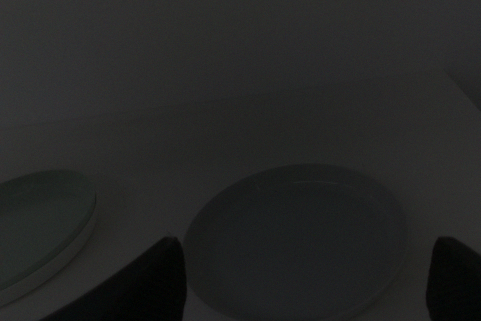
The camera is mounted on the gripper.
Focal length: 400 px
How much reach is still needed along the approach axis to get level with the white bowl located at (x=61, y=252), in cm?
Around 20.2cm.
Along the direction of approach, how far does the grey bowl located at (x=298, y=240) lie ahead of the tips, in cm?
Around 19.8cm.
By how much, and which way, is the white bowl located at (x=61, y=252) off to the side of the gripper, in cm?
20.1cm to the left.
